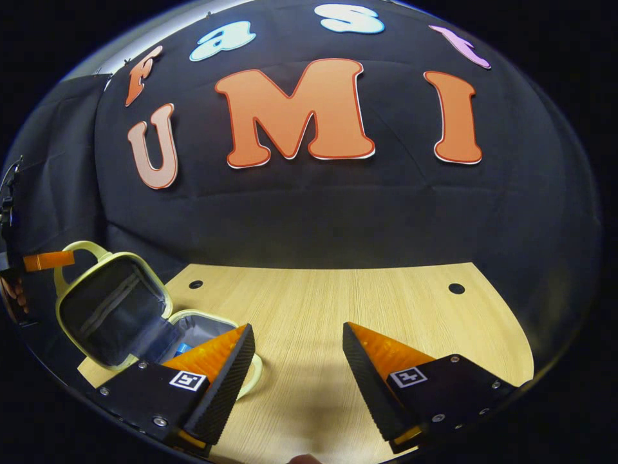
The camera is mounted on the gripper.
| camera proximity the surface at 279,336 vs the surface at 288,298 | surface at 279,336 |
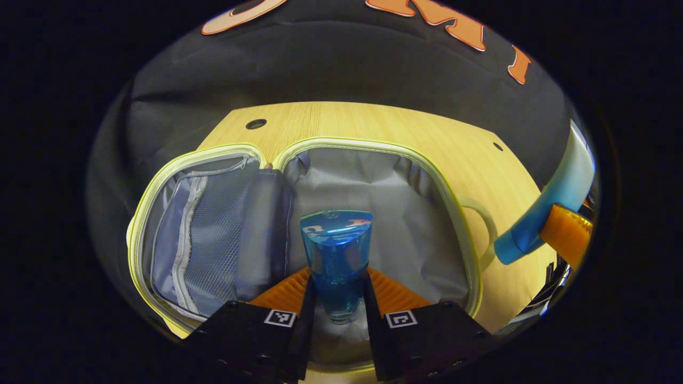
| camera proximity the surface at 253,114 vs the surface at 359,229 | surface at 359,229 |
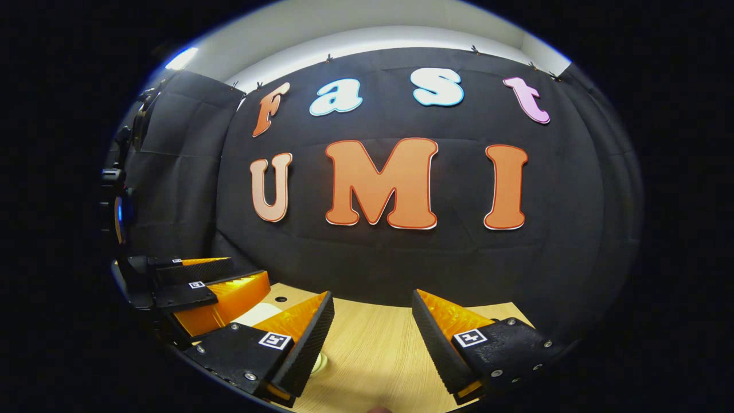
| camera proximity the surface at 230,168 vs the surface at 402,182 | surface at 402,182 |
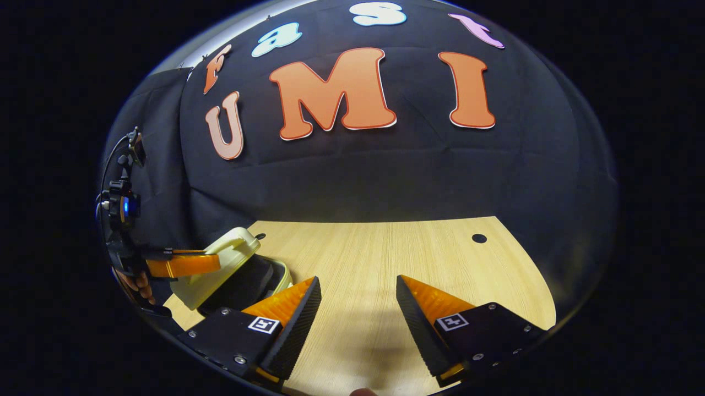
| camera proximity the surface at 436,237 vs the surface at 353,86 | surface at 353,86 |
